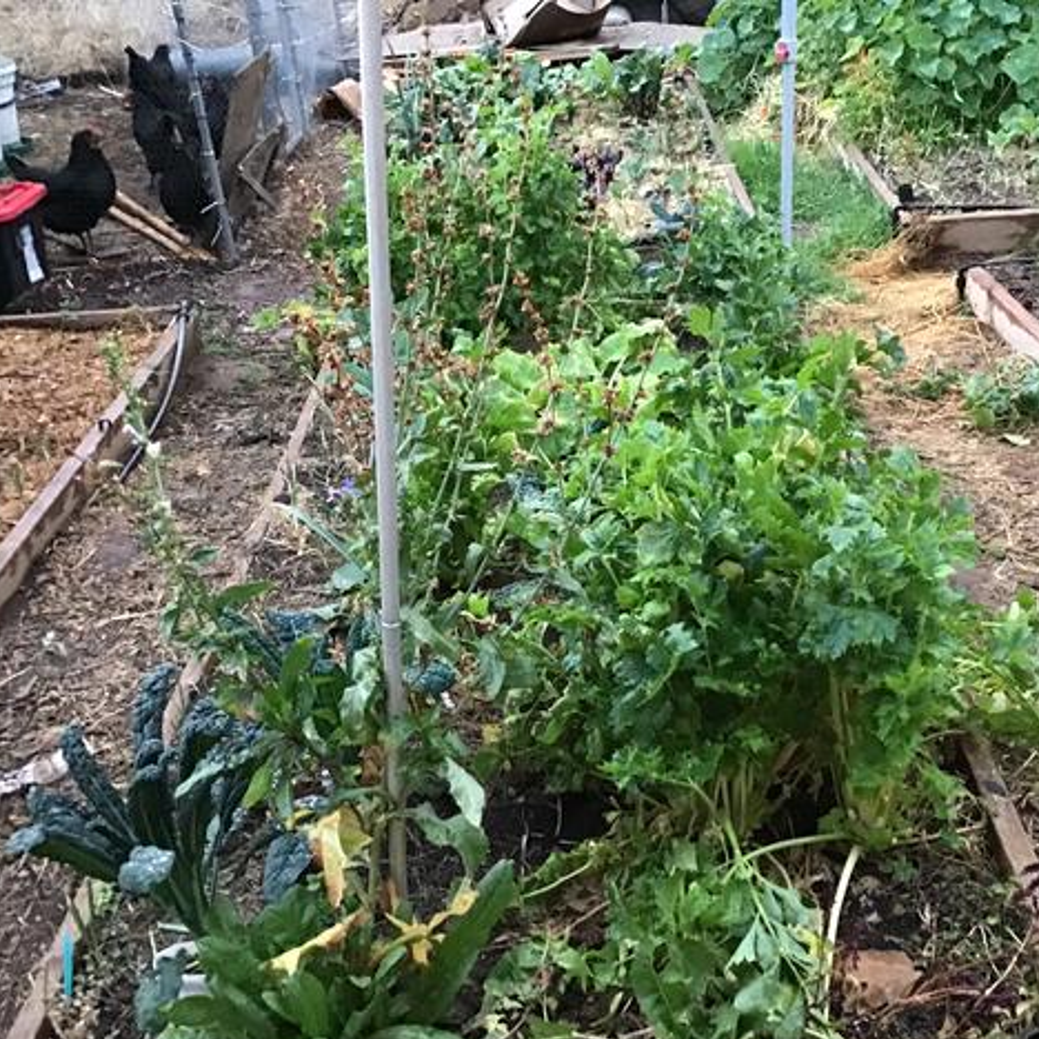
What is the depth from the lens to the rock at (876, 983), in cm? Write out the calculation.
Edge pixels: (840, 977), (921, 977)
Real size parallel to the image plane ≈ 13.8 cm
Size in pixels = 921 - 840 = 81 px
Focal length ≈ 1470 px
Depth = focal length * real size / size in pixels = 1470 * 13.8 / 81 = 250.4 cm
